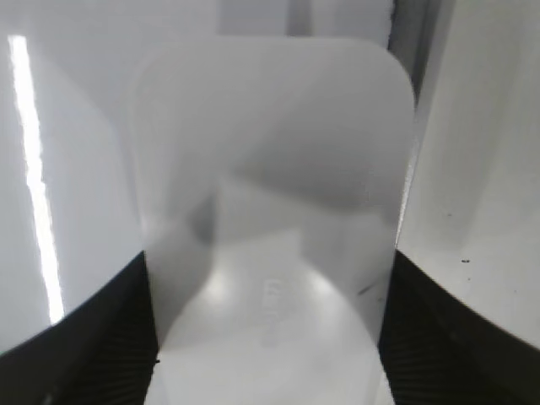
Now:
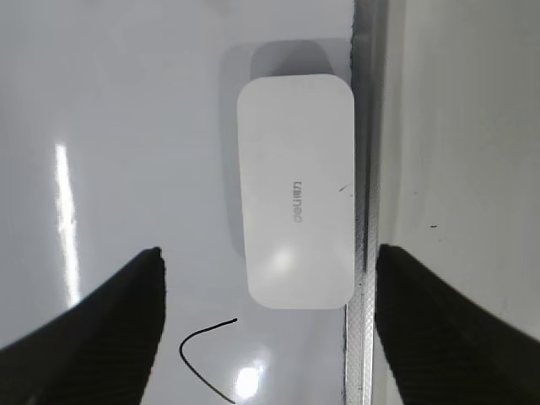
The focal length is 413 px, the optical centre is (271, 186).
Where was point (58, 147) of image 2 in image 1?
out of view
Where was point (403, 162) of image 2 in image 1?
[445, 173]
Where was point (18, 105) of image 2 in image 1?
out of view
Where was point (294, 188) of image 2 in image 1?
hidden
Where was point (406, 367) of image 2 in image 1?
on the gripper
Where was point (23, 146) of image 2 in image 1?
out of view
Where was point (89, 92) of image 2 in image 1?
out of view
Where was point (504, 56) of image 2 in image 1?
out of view
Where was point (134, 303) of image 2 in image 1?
on the gripper
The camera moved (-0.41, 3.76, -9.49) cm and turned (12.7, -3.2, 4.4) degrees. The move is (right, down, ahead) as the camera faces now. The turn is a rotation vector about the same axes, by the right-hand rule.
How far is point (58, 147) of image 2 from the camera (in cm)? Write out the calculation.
In image 1: out of view, so can't triangulate
Depth by eye ≈ 25.6 cm
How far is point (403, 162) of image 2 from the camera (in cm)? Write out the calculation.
In image 1: (445, 173)
Lens distortion: small
Corrected for the turn = (445, 173) rotated by (-12.7, 3.2, -4.4) degrees = (478, 251)
Shift in y = 251 - 162 = 89 px
Pixels from centre = 251 - 186 = 65 px
Depth = (focal length · move down - pixels from centre · move ahead) / shift = (413 · 3.76 - 65 · (-9.49)) / 89 = (1552.88 - (-616.85)) / 89 = 2169.73 / 89 = 24.4 cm
